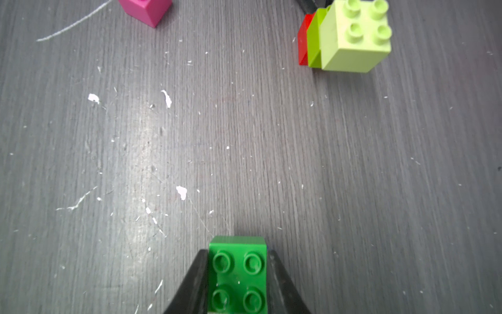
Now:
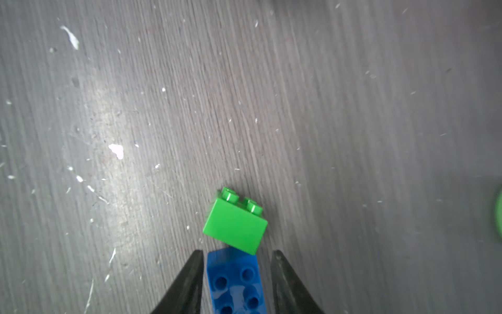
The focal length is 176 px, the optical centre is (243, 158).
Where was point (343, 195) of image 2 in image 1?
[381, 276]
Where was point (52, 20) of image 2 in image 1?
[156, 84]
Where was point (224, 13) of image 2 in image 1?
[286, 93]
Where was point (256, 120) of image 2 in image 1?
[302, 186]
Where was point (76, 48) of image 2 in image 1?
[168, 106]
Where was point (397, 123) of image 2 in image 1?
[442, 212]
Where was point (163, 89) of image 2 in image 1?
[227, 147]
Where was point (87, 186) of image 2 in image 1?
[152, 218]
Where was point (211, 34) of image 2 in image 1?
[273, 108]
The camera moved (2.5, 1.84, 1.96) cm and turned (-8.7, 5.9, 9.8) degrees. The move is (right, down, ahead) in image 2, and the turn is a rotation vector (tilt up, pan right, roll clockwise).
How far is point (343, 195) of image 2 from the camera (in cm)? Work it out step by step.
Match in image 1: (381, 276)
Lens distortion: small, but non-square pixels can throw off triangulation
Depth ≈ 14.0 cm
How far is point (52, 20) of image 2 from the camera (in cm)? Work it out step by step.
Match in image 1: (156, 84)
Lens distortion: small, but non-square pixels can throw off triangulation
Depth ≈ 11.7 cm
